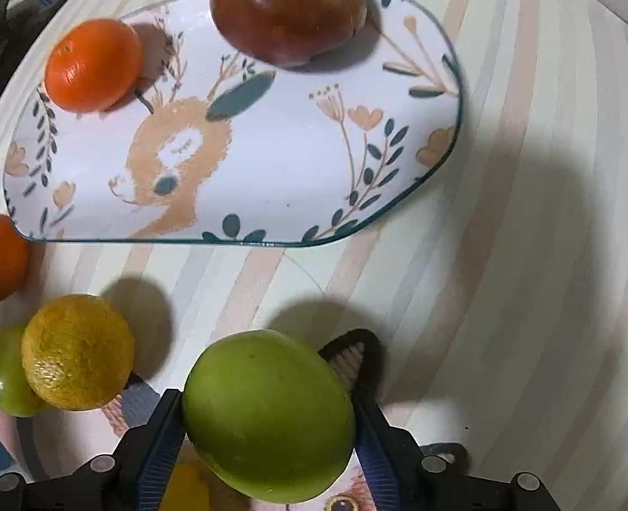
> Where in the image can you see a yellow citrus fruit?
[78, 354]
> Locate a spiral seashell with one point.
not visible
